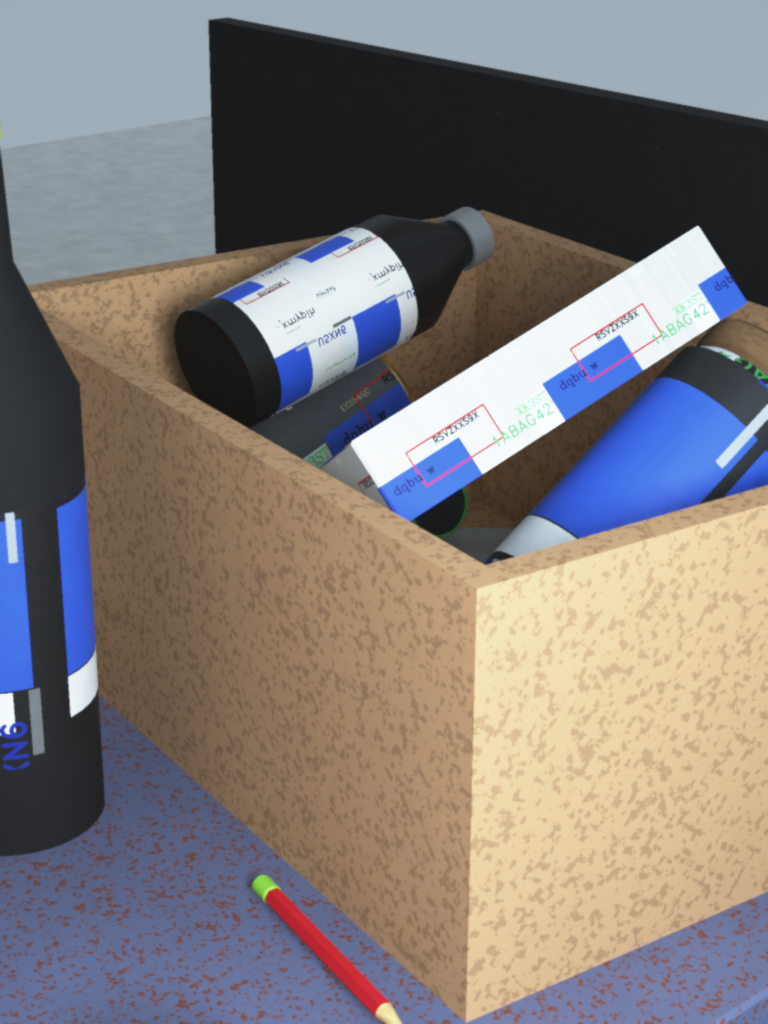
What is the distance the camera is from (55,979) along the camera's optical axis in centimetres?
70.3

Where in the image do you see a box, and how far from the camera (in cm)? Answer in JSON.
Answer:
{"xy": [539, 379], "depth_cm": 73.6}

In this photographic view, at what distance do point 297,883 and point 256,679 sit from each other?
0.271 ft

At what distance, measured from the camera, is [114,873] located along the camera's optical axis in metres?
0.77

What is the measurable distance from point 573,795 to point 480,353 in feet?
1.48

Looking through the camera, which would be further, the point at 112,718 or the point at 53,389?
the point at 112,718

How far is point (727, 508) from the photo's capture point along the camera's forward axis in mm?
677

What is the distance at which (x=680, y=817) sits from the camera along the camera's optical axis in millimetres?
711

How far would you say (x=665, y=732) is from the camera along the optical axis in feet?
2.27

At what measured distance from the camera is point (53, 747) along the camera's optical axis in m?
0.77

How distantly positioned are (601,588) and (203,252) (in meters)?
4.11

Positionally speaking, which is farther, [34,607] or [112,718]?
[112,718]

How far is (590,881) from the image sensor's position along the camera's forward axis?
694 millimetres

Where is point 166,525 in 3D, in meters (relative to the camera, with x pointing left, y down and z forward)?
(0.091, 0.006, 0.801)

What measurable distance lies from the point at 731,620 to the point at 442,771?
12.1 cm

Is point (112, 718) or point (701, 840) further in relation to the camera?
point (112, 718)

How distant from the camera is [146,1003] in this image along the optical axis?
690mm

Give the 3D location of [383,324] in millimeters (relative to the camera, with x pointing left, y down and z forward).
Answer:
(0, -90, 924)
